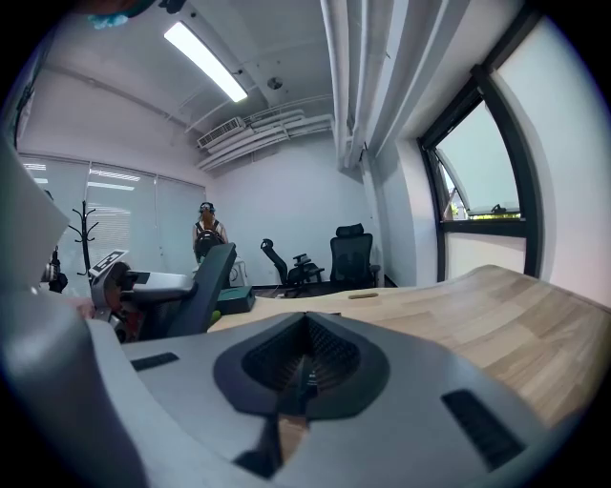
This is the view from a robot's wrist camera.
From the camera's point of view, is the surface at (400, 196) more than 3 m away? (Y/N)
N.
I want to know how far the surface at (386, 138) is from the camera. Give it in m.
1.25 m.
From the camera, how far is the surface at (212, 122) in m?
1.95 m.
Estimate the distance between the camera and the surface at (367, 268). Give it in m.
1.41 m.
